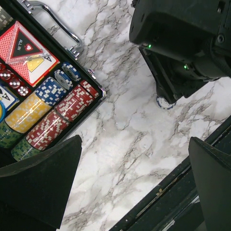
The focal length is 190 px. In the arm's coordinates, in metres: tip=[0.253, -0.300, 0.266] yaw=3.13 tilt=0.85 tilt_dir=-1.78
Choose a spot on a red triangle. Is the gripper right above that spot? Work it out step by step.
Red triangle: at (23, 48)
Spot straight below the gripper: (113, 121)
Gap right in the image ≈ -0.152 m
Gap up in the image ≈ 0.128 m
Image right, in the arm's axes = (cos(yaw), sin(yaw)) = (cos(3.13), sin(3.13)) = (-1.000, 0.012)
Image up, in the arm's axes = (-sin(yaw), cos(yaw)) = (-0.012, -1.000)
Move = gap right · image right + gap up · image up = -0.152 · (-1.000, 0.012) + 0.128 · (-0.012, -1.000) = (0.150, -0.130) m
New position = tip + move = (0.253, -0.300) + (0.150, -0.130) = (0.403, -0.430) m
Distance to move = √(0.150² + (-0.130)²) = 0.198 m
Lined up (within 0.02 m)? 0.198 ≥ 0.02, so no
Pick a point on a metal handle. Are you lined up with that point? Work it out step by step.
Metal handle: at (60, 24)
Spot straight below the gripper: (113, 121)
Gap right in the image ≈ -0.098 m
Gap up in the image ≈ 0.184 m
Image right, in the arm's axes = (cos(yaw), sin(yaw)) = (cos(3.13), sin(3.13)) = (-1.000, 0.012)
Image up, in the arm's axes = (-sin(yaw), cos(yaw)) = (-0.012, -1.000)
Move = gap right · image right + gap up · image up = -0.098 · (-1.000, 0.012) + 0.184 · (-0.012, -1.000) = (0.096, -0.185) m
New position = tip + move = (0.253, -0.300) + (0.096, -0.185) = (0.349, -0.485) m
Distance to move = √(0.096² + (-0.185)²) = 0.208 m
Lined up (within 0.02 m)? 0.208 ≥ 0.02, so no
